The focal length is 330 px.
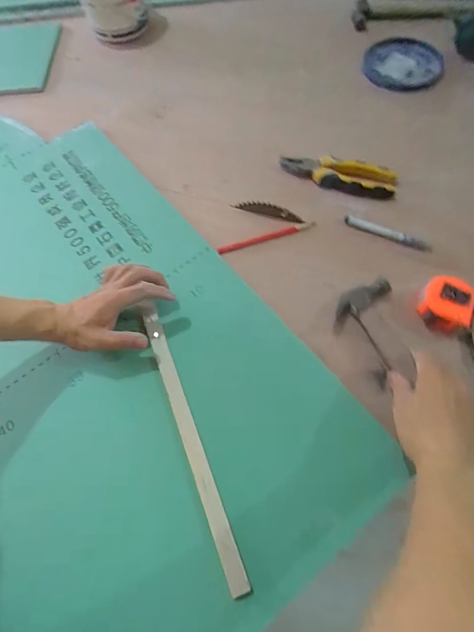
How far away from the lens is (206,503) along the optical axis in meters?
0.376

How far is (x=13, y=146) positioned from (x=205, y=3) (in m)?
0.672

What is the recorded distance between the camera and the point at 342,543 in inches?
13.97

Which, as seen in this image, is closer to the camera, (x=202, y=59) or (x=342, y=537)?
(x=342, y=537)

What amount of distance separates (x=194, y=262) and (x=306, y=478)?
338 mm

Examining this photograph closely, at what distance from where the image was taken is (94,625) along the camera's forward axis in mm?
348

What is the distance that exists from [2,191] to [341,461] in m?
0.701

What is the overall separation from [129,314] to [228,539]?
302mm

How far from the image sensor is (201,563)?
0.371 meters

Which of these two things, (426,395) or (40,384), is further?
(40,384)

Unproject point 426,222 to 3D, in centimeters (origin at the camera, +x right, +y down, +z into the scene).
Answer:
(31.2, -15.4, 54.2)

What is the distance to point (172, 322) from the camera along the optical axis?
47.7cm

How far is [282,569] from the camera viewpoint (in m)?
0.354

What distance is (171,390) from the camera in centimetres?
43.0

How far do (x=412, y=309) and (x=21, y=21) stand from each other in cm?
104.5

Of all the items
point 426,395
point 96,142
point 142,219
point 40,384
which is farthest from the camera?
point 96,142

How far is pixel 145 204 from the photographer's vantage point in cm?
56.4

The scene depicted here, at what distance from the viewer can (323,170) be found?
0.565 meters

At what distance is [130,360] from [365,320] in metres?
0.328

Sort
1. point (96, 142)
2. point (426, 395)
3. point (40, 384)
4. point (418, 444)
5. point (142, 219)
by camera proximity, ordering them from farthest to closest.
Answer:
point (96, 142), point (142, 219), point (40, 384), point (426, 395), point (418, 444)

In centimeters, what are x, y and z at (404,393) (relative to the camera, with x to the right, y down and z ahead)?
(19.0, 8.8, 37.4)

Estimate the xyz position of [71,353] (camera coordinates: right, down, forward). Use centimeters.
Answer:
(-23.2, 5.3, 46.2)

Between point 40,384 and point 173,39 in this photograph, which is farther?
point 173,39
